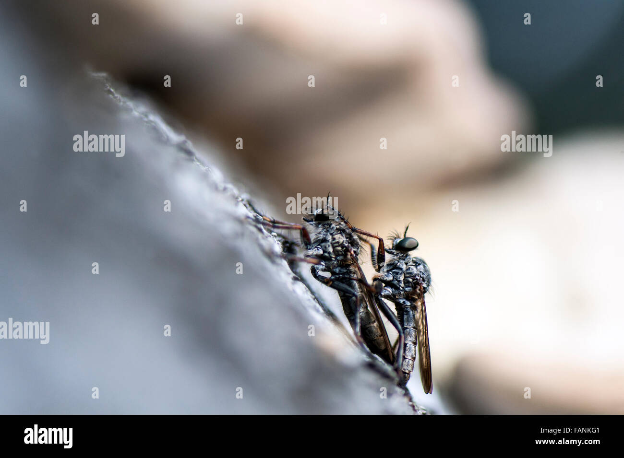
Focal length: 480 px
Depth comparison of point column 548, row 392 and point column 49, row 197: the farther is point column 548, row 392.
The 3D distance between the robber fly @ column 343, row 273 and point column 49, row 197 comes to 2 cm.
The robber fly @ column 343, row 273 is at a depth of 4 cm.
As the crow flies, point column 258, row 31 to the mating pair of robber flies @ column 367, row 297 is 3 cm.
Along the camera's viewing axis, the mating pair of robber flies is 4 cm out.
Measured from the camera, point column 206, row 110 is 5 cm away.
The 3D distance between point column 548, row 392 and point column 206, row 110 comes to 5 cm.
